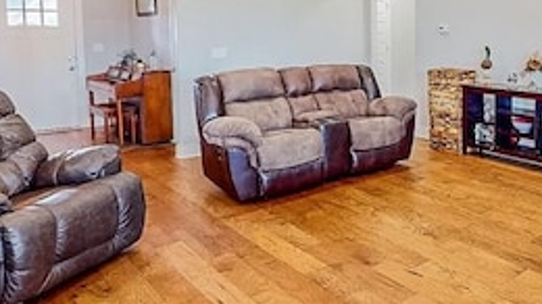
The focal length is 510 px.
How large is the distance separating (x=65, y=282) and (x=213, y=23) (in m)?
3.21

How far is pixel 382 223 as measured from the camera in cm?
348

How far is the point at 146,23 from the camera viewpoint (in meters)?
7.30

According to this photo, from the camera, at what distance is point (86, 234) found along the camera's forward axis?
310cm

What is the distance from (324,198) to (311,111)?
0.99 metres

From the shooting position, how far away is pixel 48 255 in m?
2.94

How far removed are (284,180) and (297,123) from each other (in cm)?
63

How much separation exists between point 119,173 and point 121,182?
12 centimetres

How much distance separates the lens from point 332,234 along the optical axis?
3.41 m

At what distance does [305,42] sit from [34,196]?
3669 mm

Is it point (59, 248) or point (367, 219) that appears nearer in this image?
point (59, 248)

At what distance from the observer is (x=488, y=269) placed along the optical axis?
2692 mm

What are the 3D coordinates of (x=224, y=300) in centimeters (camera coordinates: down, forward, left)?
(70, 280, 17)

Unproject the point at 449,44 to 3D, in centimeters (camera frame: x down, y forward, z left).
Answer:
(-118, 530, -198)

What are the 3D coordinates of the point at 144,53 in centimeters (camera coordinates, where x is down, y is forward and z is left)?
(-139, 746, 157)

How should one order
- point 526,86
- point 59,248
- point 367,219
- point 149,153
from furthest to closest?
point 149,153 → point 526,86 → point 367,219 → point 59,248

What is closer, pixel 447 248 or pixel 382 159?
pixel 447 248

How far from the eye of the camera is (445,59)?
5.40 meters

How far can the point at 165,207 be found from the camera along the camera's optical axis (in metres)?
4.25

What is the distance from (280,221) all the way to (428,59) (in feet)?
9.89

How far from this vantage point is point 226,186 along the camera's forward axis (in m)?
4.21

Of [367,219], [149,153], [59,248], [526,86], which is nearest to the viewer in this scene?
[59,248]
